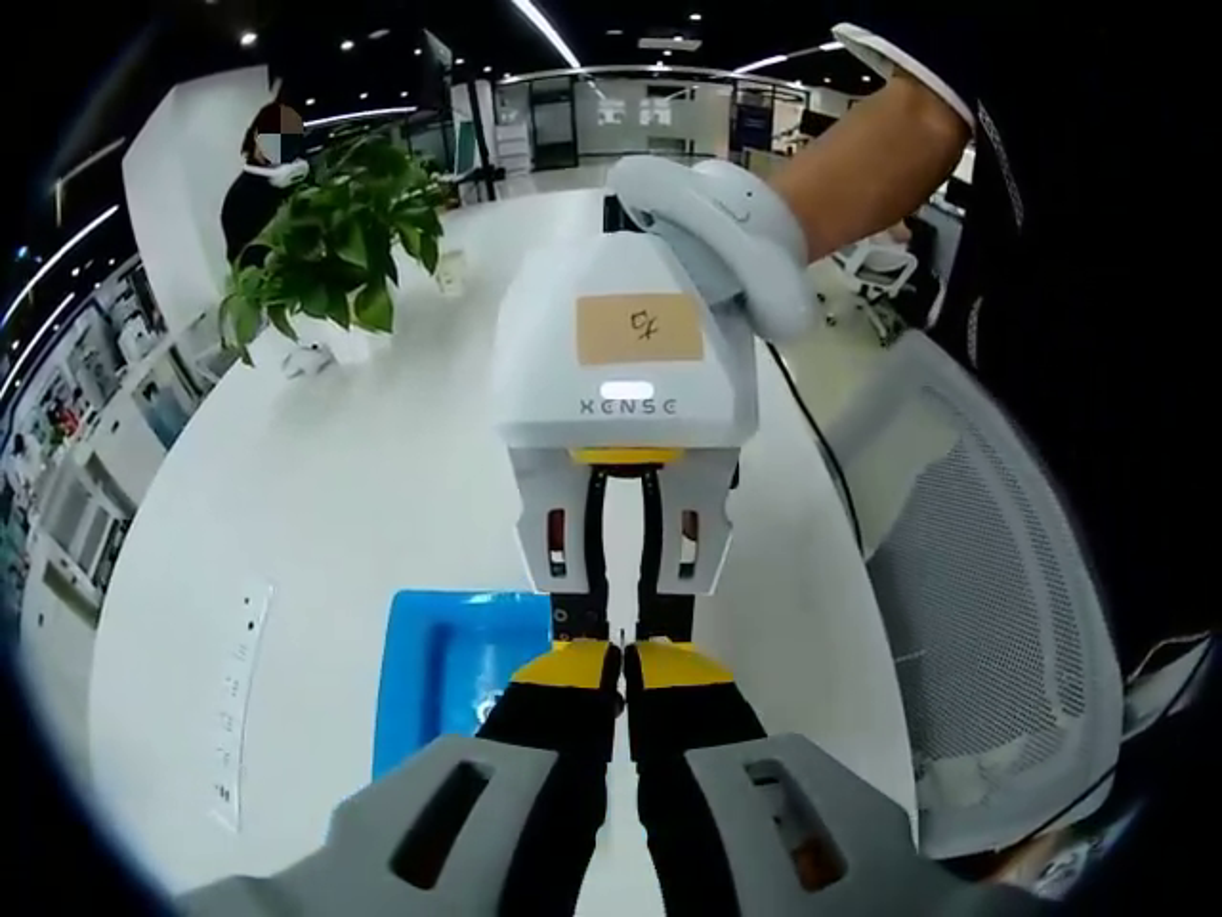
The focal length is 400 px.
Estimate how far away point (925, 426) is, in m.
0.29
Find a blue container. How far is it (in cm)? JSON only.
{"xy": [455, 644], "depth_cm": 26.4}
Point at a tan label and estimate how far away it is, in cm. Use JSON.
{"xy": [625, 325], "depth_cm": 7.9}
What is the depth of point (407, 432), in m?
0.43
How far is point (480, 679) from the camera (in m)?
0.25
